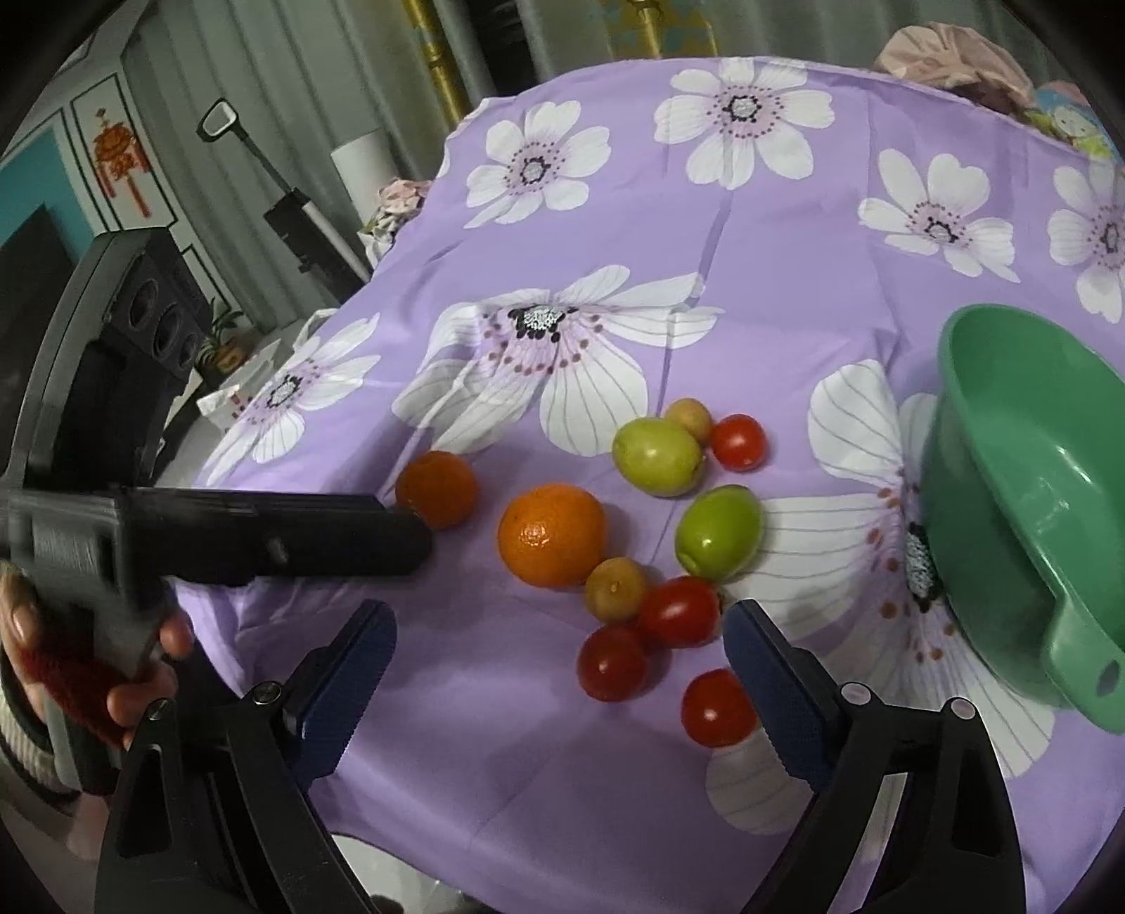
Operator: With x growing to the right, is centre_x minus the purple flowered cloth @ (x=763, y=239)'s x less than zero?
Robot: yes
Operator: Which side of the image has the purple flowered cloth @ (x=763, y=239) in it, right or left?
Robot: right
